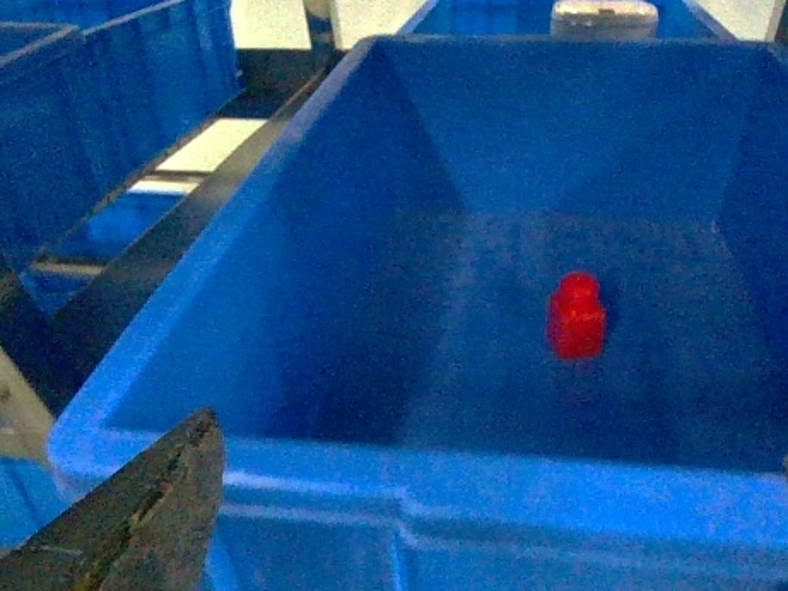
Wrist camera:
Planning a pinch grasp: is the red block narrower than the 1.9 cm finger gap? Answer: No.
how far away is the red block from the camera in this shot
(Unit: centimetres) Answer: 47 cm.
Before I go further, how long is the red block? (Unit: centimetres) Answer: 6 cm.
